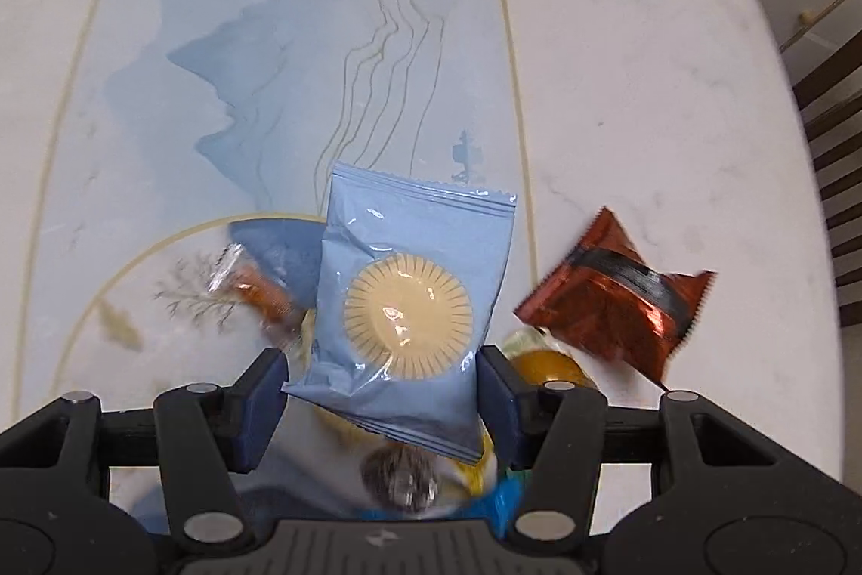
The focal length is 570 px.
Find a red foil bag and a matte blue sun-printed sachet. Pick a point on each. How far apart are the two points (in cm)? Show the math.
Red foil bag: at (602, 300), depth ≈ 29.1 cm
Matte blue sun-printed sachet: at (413, 258), depth ≈ 16.1 cm
Offset in the image plane ≈ 11.6 cm
Depth offset = 29.1 - 16.1 = 13.0 cm
Straight-line distance = √(offset in the image plane² + depth offset²) = √(11.6² + 13.0²) = 17.4 cm
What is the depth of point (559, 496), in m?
0.066
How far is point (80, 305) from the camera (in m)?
0.273
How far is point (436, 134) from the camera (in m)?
0.346
